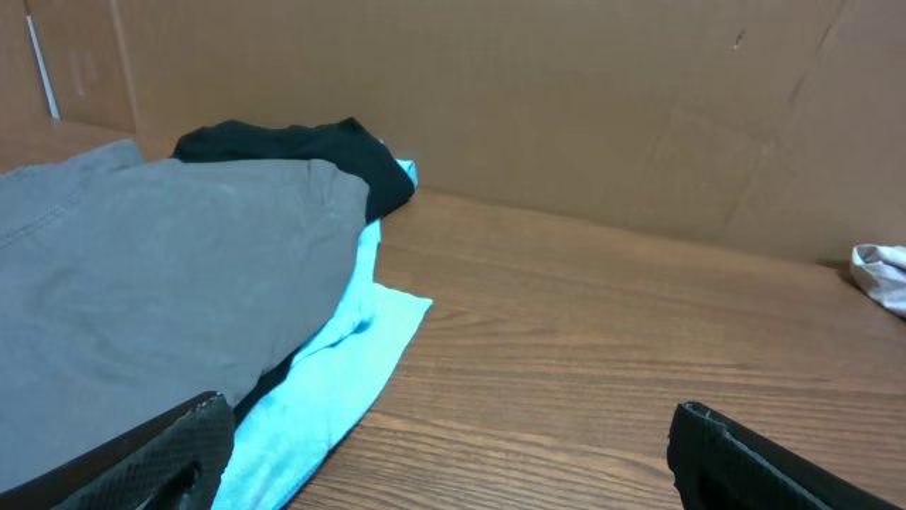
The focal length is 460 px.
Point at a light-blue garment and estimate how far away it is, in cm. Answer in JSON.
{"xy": [303, 417], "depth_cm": 25.7}
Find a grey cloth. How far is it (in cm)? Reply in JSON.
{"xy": [177, 262], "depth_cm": 32.5}
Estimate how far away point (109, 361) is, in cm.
24.6
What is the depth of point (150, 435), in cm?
7.2
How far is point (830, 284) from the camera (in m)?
0.60
